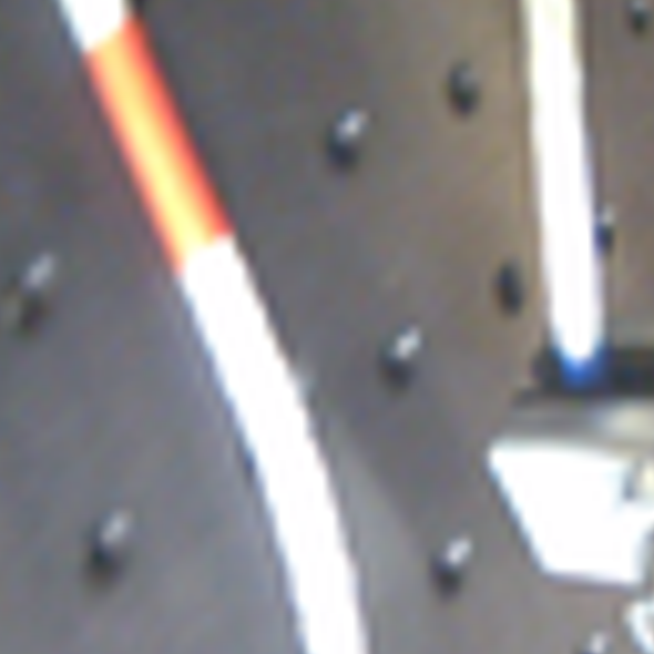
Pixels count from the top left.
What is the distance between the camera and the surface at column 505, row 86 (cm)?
About 17.1 centimetres
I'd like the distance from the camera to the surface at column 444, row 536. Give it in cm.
About 15.7 centimetres
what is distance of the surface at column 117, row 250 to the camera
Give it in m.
About 0.129 metres
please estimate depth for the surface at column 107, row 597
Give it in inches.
About 4.9 inches
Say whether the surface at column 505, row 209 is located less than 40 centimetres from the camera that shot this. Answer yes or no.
Yes
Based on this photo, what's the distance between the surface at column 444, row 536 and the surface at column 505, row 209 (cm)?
About 4.0 centimetres
